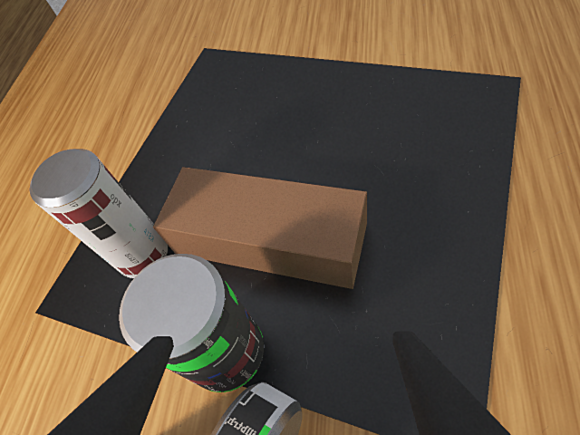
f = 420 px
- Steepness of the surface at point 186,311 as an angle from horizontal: 0 deg
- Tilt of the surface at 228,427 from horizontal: 12 deg
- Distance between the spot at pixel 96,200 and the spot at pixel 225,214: 102 mm
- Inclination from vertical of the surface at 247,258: 0 deg
